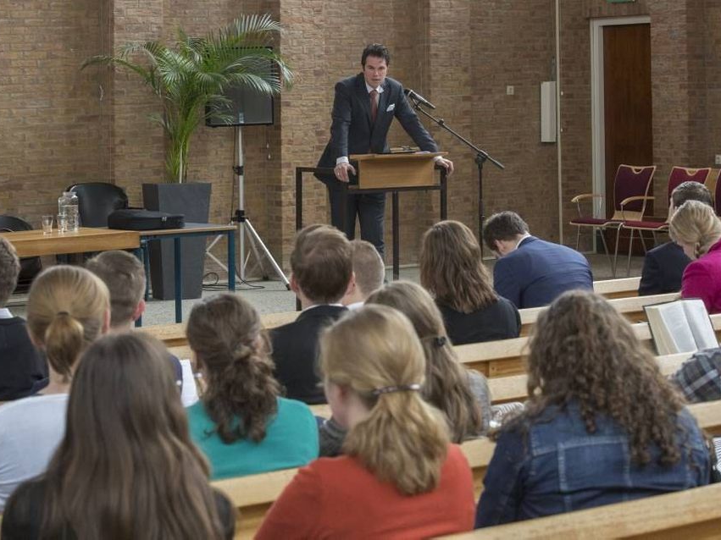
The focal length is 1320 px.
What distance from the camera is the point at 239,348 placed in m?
3.05

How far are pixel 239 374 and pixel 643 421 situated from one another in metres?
0.91

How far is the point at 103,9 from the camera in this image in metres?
11.9

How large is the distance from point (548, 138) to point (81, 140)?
5.31 meters

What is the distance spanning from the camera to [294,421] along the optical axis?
3081 millimetres

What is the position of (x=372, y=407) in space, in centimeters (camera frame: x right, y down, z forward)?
(2, 26, 248)

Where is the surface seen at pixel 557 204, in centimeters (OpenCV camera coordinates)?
(222, -74, 1483)

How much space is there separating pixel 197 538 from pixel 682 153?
12072 millimetres

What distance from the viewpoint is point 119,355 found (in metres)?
2.15

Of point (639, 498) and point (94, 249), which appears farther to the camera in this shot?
point (94, 249)

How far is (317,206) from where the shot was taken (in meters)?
13.0

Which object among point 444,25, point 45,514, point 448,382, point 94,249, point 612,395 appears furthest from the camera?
point 444,25

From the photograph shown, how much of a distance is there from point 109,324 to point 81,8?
8.72m

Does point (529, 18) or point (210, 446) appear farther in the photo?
point (529, 18)

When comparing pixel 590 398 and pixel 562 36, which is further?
pixel 562 36

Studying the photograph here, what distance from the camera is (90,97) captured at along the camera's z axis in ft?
39.4

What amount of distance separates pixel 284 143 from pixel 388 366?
10.3 metres

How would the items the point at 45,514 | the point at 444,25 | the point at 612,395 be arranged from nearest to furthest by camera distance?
the point at 45,514 → the point at 612,395 → the point at 444,25

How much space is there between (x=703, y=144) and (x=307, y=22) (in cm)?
434

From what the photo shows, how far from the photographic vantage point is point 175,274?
9.22 m

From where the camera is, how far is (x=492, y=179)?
566 inches

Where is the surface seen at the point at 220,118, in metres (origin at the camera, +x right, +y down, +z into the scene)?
(-1.28, -1.39, 12.07)

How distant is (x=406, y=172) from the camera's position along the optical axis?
9.12m
